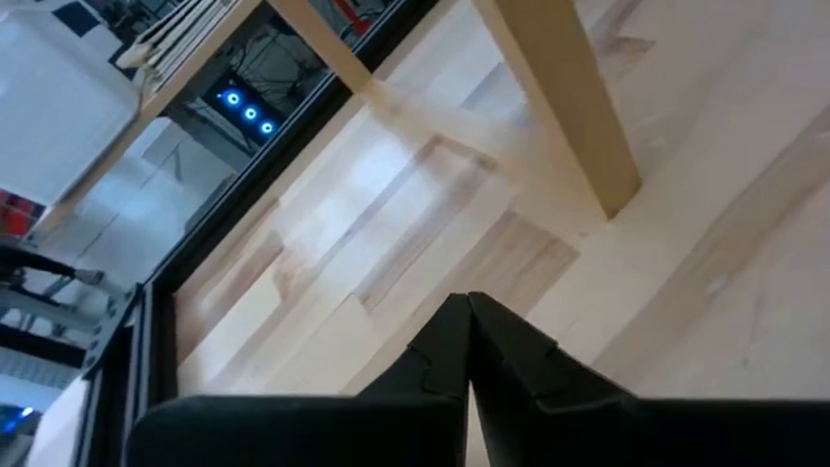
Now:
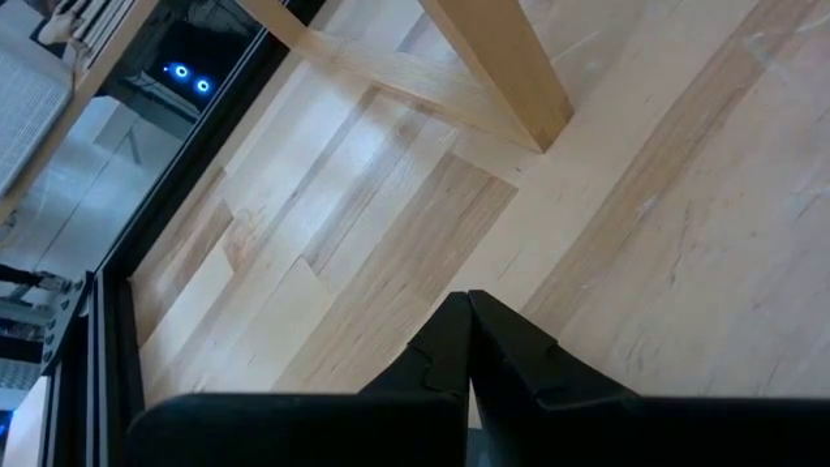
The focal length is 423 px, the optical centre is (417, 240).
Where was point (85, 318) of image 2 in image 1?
[130, 328]
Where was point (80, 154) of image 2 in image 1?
[126, 166]
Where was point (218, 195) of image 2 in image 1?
[270, 223]
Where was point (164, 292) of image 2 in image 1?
[208, 312]
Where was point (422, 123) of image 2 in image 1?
[483, 179]
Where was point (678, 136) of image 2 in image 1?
[748, 221]
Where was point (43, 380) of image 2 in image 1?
[82, 384]
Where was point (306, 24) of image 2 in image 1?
[371, 73]
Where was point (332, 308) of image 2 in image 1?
[382, 350]
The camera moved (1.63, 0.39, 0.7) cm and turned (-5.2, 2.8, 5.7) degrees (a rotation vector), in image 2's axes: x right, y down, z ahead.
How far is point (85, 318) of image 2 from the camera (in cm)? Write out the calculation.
Match in image 1: (130, 328)
Lens distortion: small
With the camera's turn undone = (130, 328) rotated by (5.2, -2.8, -5.7) degrees = (113, 320)
Disparity in x = 113 − 85 = 28 px
Pixels from centre = 113 − 417 = -304 px
Depth = (focal length × move right − pixels from centre × move ahead) ÷ disparity = (423 × 1.63 − (-304) × 0.7) ÷ 28 = (689.49 − (-212.8)) ÷ 28 = 902.29 ÷ 28 = 32.2 cm
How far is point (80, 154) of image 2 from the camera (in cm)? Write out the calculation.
Match in image 1: (126, 166)
Lens distortion: small
With the camera's turn undone = (126, 166) rotated by (5.2, -2.8, -5.7) degrees = (81, 154)
Disparity in x = 81 − 80 = 1 px, too small to triangulate
Depth by eye ≈ 269.4 cm
